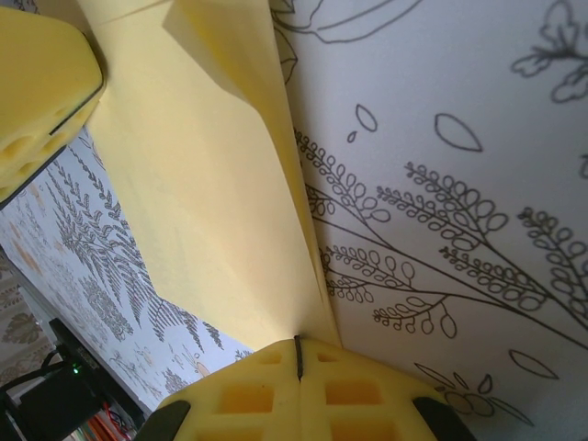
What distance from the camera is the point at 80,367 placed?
38.2 cm

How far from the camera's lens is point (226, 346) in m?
0.128

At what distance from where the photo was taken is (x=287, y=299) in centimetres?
8.7

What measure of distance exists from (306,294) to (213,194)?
0.033m

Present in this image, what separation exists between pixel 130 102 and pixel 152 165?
0.058 ft

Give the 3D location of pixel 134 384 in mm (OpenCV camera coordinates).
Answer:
(-131, 133, 288)

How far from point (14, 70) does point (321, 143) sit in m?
0.070

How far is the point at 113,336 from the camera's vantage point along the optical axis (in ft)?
0.842

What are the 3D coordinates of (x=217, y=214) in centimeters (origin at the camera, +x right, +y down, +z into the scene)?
(-2.0, -0.1, 9.1)

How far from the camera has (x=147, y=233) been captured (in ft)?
0.413

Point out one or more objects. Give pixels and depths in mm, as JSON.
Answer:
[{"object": "sheet", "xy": [202, 184], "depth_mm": 89}]

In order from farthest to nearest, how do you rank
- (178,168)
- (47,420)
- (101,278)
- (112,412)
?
(112,412) > (47,420) > (101,278) > (178,168)

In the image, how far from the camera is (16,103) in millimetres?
77

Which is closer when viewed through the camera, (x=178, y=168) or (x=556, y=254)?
(x=556, y=254)

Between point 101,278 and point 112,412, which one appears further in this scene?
point 112,412

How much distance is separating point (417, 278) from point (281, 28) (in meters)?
0.046

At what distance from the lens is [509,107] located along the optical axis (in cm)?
4.1

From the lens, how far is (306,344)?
85 mm
